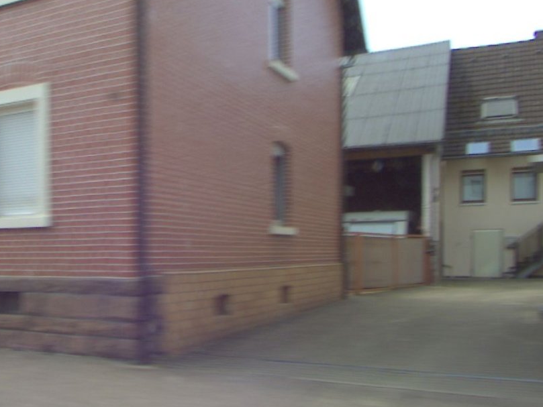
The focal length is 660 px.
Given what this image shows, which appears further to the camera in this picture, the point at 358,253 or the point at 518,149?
the point at 518,149

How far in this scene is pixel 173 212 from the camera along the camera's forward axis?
879cm

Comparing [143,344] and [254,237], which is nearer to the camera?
[143,344]

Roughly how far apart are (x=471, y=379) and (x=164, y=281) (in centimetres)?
367

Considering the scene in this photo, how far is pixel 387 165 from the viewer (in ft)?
85.6

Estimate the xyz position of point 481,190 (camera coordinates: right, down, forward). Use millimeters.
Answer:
(8001, -414, 28393)

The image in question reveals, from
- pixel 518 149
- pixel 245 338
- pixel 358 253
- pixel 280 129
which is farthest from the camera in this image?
pixel 518 149

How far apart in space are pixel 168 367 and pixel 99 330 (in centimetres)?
97

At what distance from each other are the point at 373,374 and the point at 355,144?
15.9 metres

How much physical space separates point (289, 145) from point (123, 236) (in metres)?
6.14

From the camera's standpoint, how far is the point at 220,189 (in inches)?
404

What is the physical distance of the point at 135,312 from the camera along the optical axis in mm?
7791

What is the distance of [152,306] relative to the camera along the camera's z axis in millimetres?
7940

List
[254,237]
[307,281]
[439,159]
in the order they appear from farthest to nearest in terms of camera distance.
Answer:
[439,159]
[307,281]
[254,237]

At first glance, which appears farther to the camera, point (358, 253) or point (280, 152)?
point (358, 253)

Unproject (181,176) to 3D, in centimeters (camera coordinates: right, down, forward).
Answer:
(-124, -36, 912)

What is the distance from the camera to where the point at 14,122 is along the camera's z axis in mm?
8943

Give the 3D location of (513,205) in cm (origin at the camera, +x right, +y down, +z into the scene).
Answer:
(893, 17, 2770)

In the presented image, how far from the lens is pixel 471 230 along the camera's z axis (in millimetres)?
28030

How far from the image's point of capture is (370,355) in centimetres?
904

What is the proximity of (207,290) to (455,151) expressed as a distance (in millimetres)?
19435

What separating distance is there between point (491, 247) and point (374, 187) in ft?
16.2

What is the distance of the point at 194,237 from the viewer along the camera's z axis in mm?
9416
